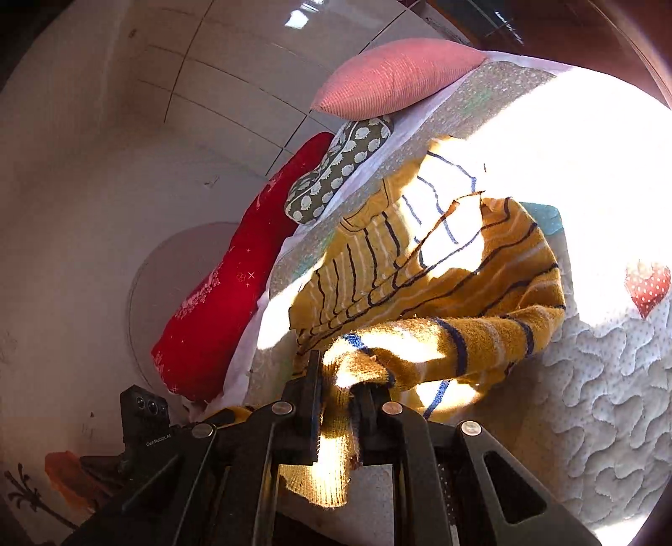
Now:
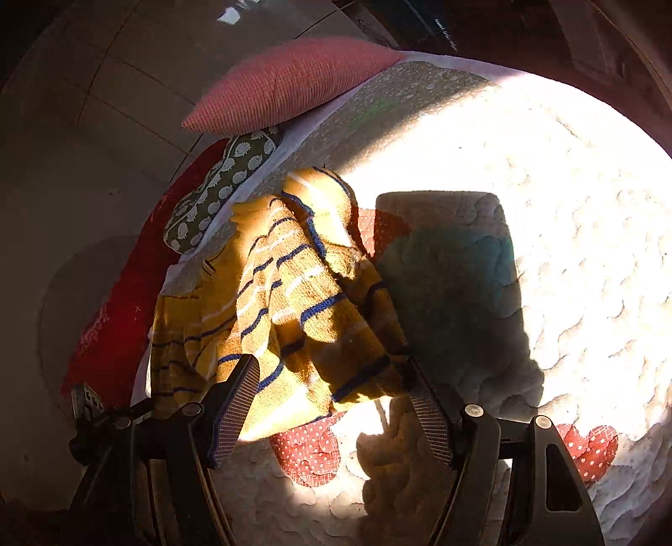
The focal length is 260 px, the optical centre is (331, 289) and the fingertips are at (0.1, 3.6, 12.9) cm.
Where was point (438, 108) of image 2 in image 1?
[529, 99]
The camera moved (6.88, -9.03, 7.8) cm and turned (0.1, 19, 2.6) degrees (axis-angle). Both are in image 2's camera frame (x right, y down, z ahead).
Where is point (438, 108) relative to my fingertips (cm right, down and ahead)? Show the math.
Match in image 1: (529, 99)
Lens distortion: too large to triangulate
Depth by eye ≈ 19.0 cm
Right of the camera ≈ 10.3 cm
Down from the camera ≈ -17.4 cm
Offset = (right, down, depth) − fingertips = (10.3, -17.4, 19.0) − (0.1, 3.6, 12.9) = (10.2, -21.0, 6.1) cm
Between the fingers? no
